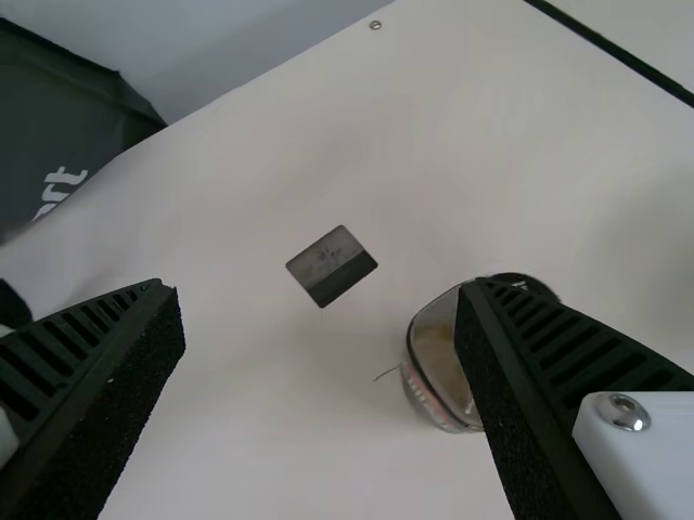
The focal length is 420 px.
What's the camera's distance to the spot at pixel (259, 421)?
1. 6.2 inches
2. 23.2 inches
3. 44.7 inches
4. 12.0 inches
4.

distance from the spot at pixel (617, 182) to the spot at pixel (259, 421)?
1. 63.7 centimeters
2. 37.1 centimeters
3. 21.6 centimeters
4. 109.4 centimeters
2.

